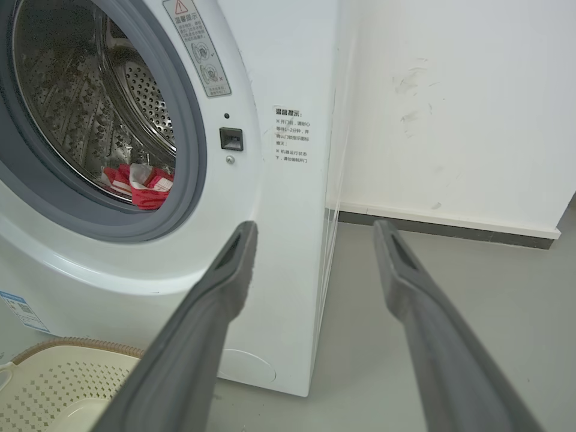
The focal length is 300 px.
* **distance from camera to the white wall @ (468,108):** 72.7 cm
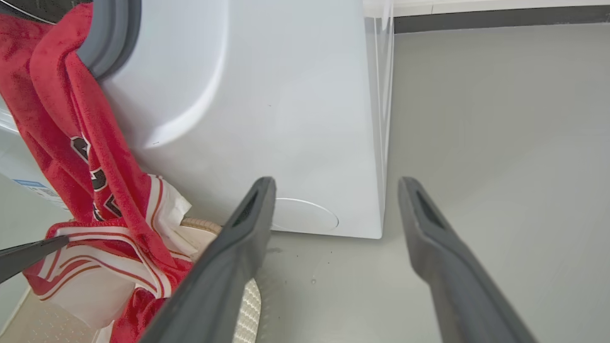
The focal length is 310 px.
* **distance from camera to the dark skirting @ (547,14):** 65.8 cm
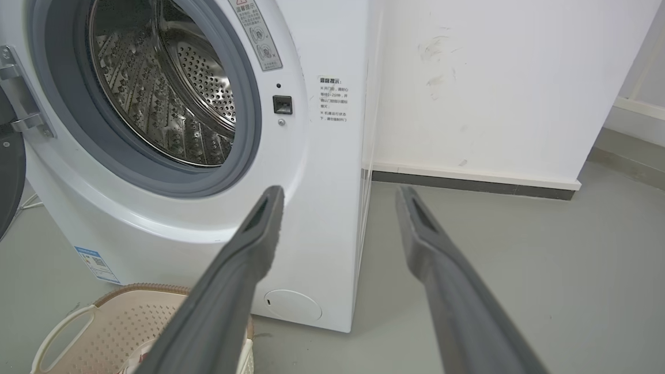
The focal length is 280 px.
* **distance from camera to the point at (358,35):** 26.1 cm
